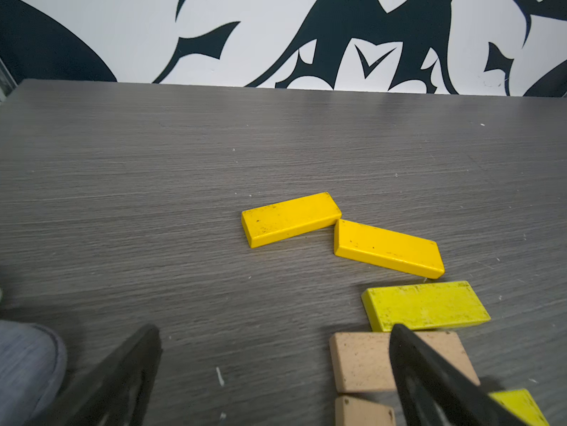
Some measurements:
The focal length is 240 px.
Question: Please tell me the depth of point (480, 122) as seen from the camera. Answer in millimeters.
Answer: 464mm

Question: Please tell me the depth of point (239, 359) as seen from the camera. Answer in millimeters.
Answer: 153mm

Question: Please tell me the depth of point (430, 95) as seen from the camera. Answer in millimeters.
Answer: 522mm

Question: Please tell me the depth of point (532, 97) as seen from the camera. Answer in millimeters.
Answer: 615mm

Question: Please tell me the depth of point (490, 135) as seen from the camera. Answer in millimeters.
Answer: 430mm

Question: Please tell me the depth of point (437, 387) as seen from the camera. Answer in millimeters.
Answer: 73mm

